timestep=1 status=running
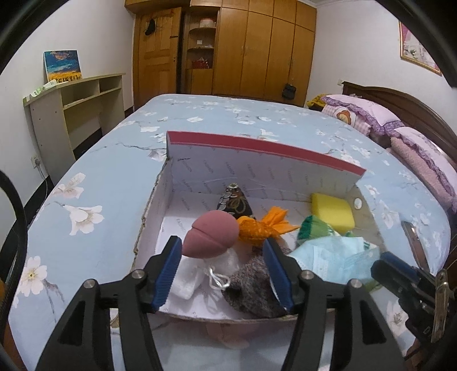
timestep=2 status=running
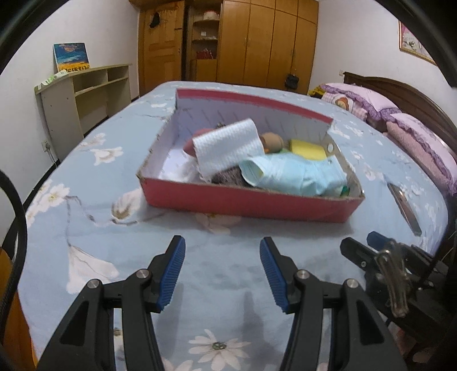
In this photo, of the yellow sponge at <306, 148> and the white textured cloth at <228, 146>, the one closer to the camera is the white textured cloth.
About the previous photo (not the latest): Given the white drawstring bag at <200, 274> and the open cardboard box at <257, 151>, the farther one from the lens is the open cardboard box.
